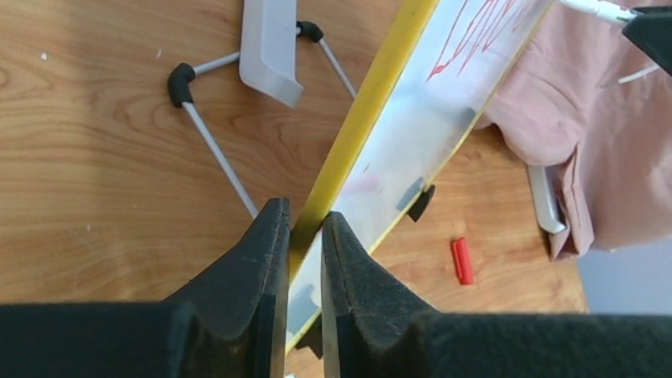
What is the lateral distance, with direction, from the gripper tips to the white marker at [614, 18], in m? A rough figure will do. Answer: right: 0.16
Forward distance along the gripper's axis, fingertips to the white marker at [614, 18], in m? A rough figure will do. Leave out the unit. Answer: 0.16
